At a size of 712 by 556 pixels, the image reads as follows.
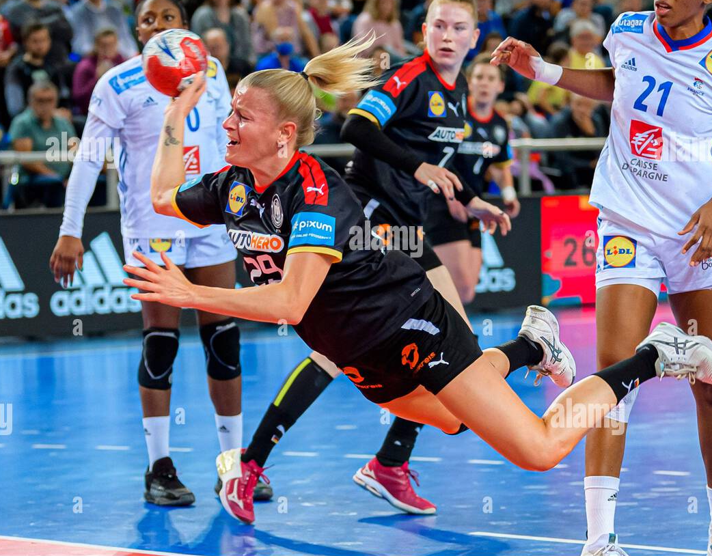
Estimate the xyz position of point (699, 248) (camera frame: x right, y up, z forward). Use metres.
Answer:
(1.25, 0.11, 4.83)

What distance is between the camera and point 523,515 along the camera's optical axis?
5.97 metres

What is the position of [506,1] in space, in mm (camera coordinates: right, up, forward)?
(1939, 3558, 17129)

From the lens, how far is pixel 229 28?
13.9 metres

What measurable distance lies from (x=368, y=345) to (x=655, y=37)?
1.64 metres

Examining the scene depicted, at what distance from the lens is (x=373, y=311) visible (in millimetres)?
4739

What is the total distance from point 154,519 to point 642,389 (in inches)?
169

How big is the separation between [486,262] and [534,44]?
427 centimetres

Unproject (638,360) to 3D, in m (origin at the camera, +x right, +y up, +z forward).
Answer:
(1.05, -0.31, 4.92)

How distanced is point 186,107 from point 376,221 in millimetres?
1706

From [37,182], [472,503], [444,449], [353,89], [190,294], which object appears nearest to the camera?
[190,294]

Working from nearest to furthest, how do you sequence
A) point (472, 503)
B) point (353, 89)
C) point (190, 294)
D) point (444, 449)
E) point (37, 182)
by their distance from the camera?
point (190, 294)
point (353, 89)
point (472, 503)
point (444, 449)
point (37, 182)

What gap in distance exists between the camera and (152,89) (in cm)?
649

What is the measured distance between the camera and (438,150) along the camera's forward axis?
264 inches

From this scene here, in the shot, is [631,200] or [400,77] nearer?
[631,200]

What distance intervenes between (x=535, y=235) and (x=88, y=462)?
6756 mm

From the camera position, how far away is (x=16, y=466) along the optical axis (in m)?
7.20

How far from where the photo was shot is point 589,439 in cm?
498

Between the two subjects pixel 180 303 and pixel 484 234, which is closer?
pixel 180 303

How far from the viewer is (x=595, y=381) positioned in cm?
485

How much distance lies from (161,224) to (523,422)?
98.8 inches

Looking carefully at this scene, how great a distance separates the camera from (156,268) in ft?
13.5

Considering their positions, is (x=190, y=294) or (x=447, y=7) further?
(x=447, y=7)
